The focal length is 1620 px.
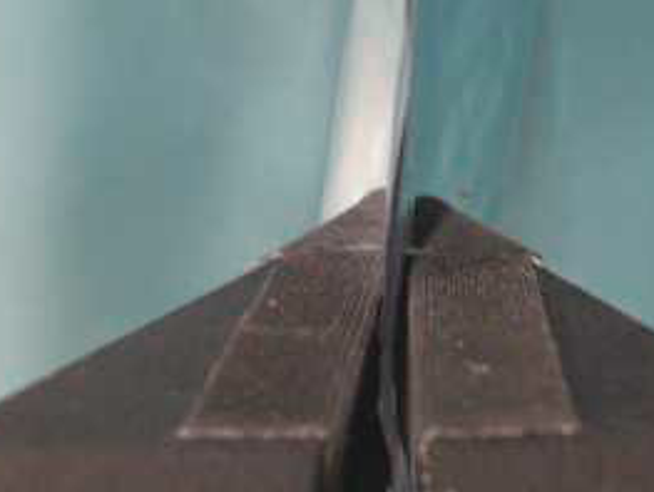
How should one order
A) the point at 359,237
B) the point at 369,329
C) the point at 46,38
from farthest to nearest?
the point at 46,38 > the point at 359,237 > the point at 369,329

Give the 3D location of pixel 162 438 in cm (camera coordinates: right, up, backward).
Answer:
(-0.9, -1.1, -9.4)

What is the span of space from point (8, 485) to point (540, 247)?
0.823ft

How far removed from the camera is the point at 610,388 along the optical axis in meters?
0.10

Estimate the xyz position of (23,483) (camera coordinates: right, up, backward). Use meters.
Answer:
(-0.016, -0.013, -0.088)

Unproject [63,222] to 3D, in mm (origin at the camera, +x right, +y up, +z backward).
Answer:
(-51, 5, -319)

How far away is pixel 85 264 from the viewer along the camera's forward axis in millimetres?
324

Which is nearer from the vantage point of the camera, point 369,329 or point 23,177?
point 369,329

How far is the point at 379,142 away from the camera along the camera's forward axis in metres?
0.32

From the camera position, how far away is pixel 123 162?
31.5 centimetres

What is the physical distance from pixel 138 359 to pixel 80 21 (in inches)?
8.01

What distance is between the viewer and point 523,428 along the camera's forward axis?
9.3cm

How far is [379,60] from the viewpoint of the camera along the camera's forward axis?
1.012ft

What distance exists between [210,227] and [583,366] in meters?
0.22

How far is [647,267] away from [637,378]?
0.24 metres

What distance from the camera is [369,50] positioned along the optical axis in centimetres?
30.8

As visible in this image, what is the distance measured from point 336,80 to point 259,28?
0.72 inches

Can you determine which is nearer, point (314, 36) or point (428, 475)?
point (428, 475)

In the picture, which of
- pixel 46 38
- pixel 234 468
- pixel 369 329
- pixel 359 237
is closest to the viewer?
pixel 234 468

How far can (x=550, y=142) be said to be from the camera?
0.32m

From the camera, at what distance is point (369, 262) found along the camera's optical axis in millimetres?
128

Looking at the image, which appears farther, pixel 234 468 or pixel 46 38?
pixel 46 38
